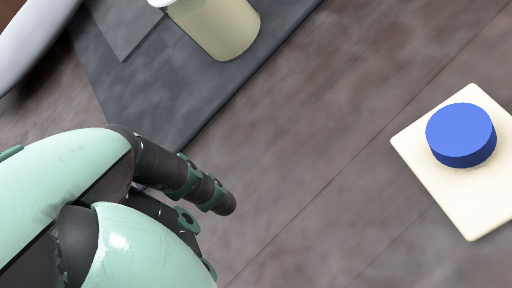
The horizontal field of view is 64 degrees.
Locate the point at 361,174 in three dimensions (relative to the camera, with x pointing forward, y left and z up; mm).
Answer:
(408, -105, -30)

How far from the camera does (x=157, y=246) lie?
0.08m

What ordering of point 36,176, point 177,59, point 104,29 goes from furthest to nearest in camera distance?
point 104,29 → point 177,59 → point 36,176

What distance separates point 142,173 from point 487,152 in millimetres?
299

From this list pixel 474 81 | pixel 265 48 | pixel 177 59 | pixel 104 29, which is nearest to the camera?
pixel 474 81

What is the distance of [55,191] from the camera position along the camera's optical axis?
75mm

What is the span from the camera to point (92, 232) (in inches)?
2.91

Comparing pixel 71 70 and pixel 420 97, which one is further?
pixel 71 70

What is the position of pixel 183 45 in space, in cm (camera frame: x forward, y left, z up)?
(66.9, 11.8, 16.0)

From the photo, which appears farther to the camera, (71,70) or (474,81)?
(71,70)

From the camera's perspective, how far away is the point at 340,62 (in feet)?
1.60

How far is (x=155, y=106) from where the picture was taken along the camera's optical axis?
0.64 meters

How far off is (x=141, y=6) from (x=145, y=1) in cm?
1.2

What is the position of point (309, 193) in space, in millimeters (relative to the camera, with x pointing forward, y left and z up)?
(431, -56, -52)

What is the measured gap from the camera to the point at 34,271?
6.1cm

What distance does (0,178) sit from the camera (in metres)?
0.07

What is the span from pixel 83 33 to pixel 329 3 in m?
0.62

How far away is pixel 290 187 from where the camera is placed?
448 millimetres

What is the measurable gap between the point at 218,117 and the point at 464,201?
1.082 ft

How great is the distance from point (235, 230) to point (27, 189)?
1.323 ft

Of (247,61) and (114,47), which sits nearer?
(247,61)

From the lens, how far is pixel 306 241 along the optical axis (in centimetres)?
40.9

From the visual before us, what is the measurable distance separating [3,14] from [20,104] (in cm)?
33.3
